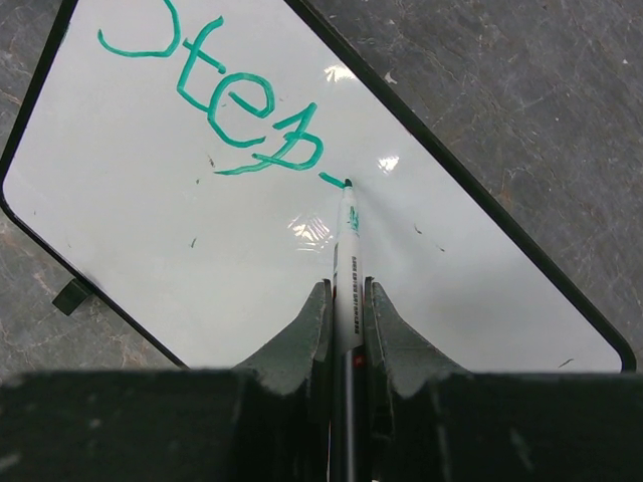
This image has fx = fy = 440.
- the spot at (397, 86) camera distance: 339 mm
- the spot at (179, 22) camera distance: 184 mm
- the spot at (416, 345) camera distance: 89 mm
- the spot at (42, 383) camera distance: 37 mm
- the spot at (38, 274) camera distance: 293 mm
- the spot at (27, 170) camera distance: 249 mm
